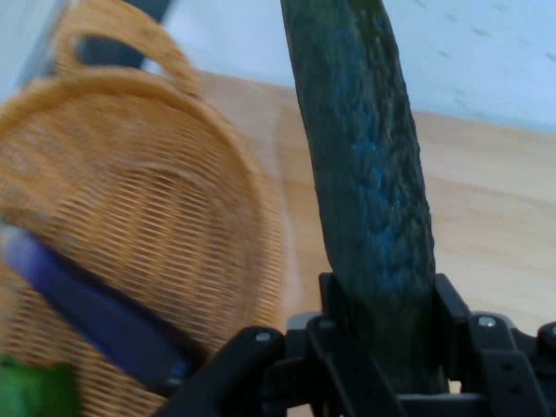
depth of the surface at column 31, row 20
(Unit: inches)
21.1 inches

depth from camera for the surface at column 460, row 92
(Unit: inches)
16.1 inches

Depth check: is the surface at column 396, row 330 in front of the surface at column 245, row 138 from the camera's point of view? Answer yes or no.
yes

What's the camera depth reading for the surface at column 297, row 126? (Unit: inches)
16.5 inches

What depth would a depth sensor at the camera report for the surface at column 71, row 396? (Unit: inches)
15.4 inches

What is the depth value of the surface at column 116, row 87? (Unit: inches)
15.6 inches

